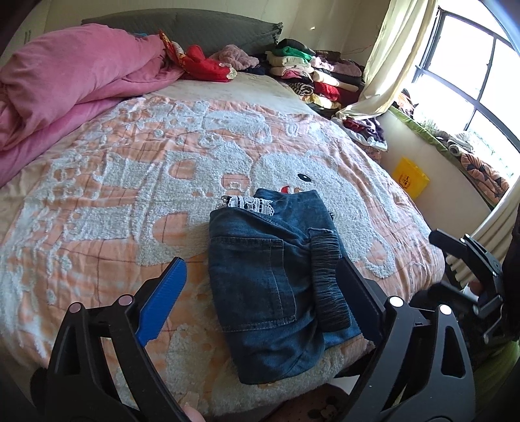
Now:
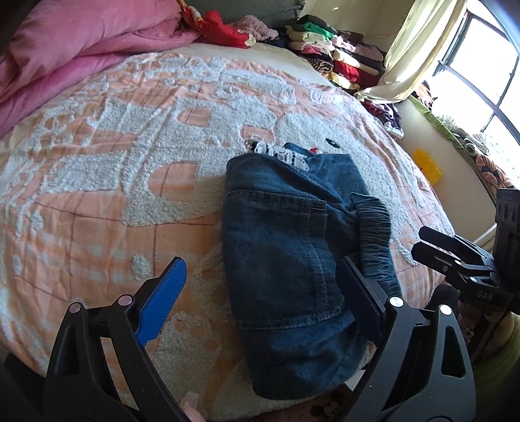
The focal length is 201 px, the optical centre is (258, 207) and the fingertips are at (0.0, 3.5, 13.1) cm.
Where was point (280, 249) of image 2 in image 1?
[248, 278]
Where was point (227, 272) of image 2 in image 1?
[214, 295]
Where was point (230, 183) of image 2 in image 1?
[212, 231]
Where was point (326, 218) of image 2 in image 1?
[282, 252]
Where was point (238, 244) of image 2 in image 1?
[220, 275]
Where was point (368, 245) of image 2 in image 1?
[318, 270]
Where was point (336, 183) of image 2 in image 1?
[301, 218]
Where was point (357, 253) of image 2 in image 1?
[309, 276]
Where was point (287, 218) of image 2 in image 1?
[254, 255]
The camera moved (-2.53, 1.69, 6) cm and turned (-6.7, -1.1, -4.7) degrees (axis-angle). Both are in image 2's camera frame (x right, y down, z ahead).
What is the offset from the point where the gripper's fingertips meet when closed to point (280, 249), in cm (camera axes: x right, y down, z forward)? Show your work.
Match in image 1: (248, 278)
Lens distortion: too large to triangulate
Depth ≈ 12.9 cm
Right of the camera = (x - centre x) × depth / focal length = (280 - 258) × 12.9 / 201 = 1.4 cm
Down from the camera = (y - centre y) × depth / focal length = (249 - 207) × 12.9 / 201 = 2.7 cm
Offset = (right, down, depth) - fingertips = (1.4, 2.7, 12.9) - (0.0, 3.5, 13.1) = (1.4, -0.8, -0.2) cm
Between the fingers? yes
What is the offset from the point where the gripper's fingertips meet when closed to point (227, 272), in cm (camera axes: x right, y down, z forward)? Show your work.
Match in image 1: (214, 295)
Lens distortion: too large to triangulate
Depth ≈ 12.9 cm
Right of the camera ≈ -2.1 cm
Down from the camera ≈ 4.4 cm
Offset = (right, down, depth) - fingertips = (-2.1, 4.4, 12.9) - (0.0, 3.5, 13.1) = (-2.1, 0.9, -0.2) cm
Between the fingers? maybe
